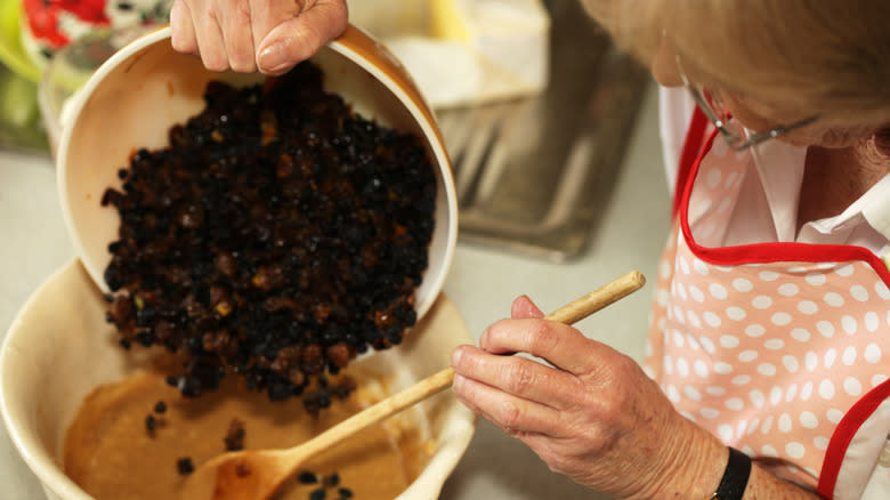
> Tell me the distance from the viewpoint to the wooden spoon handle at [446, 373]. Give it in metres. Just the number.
0.710
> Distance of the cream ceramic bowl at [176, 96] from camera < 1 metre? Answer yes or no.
yes
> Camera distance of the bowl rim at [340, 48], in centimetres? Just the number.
68.7
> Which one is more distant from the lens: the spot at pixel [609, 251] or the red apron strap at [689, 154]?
spot at pixel [609, 251]
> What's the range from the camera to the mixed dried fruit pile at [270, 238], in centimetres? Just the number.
76.4
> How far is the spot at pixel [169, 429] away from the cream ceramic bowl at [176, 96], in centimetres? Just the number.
22.9
